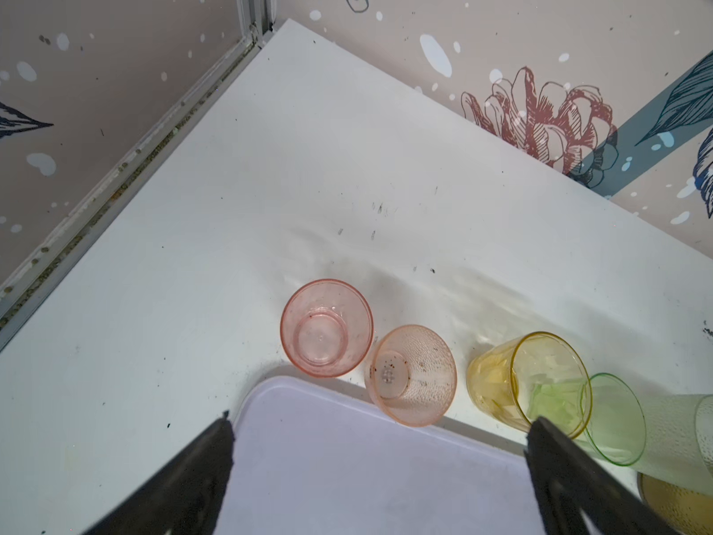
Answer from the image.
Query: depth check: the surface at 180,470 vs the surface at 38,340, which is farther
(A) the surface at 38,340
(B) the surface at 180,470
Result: (A)
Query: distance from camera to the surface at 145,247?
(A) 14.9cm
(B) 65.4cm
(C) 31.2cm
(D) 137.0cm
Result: (C)
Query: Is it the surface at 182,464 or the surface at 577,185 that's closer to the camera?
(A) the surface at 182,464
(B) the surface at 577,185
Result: (A)
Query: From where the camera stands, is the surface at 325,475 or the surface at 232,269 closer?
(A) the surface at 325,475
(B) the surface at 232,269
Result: (A)
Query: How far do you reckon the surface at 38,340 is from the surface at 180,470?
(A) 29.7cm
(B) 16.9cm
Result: (A)
